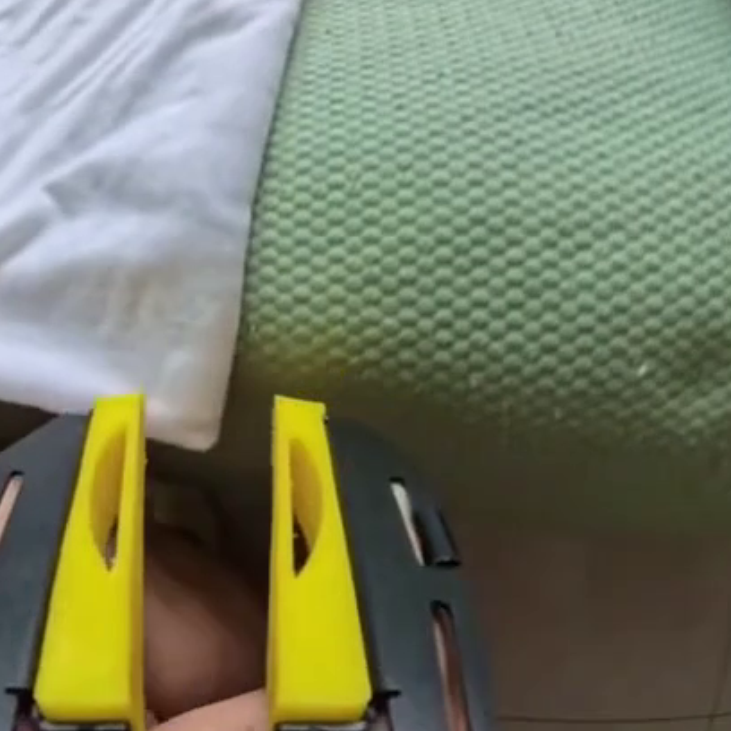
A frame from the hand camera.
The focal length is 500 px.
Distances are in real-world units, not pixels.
A straight line from point [436, 165] to point [373, 694] would be 16.1 centimetres long.
Relative to the camera, point [309, 206] sits at a depth of 17.5 centimetres.
The depth of point [359, 491] is 9.1 centimetres.
The camera depth at point [72, 215] is 18.0 centimetres.
The camera depth at point [144, 63] is 20.5 centimetres.
Point [373, 694] sits 6.0 centimetres from the camera.
Seen from the camera, point [436, 165] lies at a depth of 17.3 centimetres.
From the viewpoint of this photo, point [452, 418] is 18.0 centimetres away.
